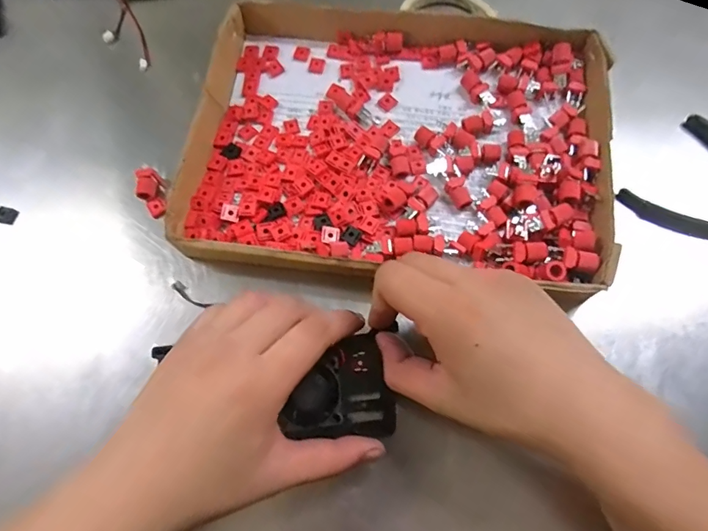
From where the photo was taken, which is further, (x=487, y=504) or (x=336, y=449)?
(x=487, y=504)

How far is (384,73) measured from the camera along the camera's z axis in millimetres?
386

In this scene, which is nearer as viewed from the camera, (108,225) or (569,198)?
(569,198)

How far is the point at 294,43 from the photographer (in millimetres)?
403

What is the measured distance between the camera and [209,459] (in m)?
0.221

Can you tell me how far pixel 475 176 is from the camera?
35.8 centimetres

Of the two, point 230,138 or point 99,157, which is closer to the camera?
point 230,138

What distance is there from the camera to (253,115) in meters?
0.382

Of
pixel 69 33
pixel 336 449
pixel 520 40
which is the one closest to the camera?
pixel 336 449

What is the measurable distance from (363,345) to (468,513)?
6.79 inches

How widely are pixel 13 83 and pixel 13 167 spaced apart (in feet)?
0.295

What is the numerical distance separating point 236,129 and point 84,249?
207 mm

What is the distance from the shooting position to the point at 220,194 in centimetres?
35.5

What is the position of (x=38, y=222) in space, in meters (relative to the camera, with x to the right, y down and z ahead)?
(-0.294, -0.040, 0.422)

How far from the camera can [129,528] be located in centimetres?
22.0

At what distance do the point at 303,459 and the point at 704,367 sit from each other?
27.7 centimetres

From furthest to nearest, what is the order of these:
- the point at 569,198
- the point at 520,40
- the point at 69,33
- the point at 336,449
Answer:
the point at 69,33
the point at 520,40
the point at 569,198
the point at 336,449

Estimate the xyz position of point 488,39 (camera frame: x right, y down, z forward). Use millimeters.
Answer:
(116, -195, 377)

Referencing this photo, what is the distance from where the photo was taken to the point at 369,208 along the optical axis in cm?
34.5

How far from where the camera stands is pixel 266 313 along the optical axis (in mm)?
259

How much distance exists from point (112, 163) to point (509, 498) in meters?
0.467

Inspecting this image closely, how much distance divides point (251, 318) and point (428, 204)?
0.165 m

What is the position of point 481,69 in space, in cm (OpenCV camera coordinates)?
(10.9, -16.8, 37.5)
